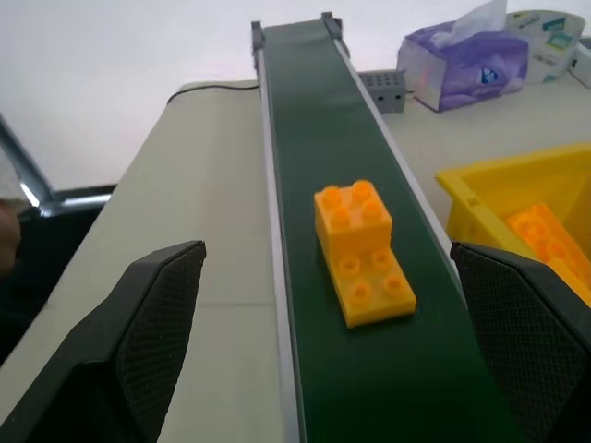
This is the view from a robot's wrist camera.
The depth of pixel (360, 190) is six inches.
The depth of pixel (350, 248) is six inches.
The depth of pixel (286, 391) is five inches.
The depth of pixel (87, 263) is twelve inches.
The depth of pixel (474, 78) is sixteen inches.
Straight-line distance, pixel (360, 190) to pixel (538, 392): four inches.
